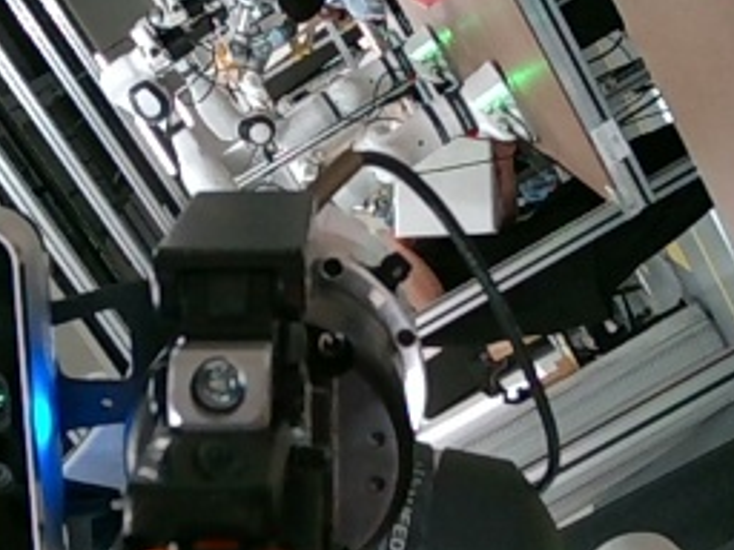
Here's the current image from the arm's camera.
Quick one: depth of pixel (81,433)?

31.9 centimetres

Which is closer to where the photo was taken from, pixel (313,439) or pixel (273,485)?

pixel (273,485)

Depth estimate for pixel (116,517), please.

32.0 centimetres

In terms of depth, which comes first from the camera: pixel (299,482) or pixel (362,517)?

pixel (299,482)

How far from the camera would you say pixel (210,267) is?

29.2 centimetres

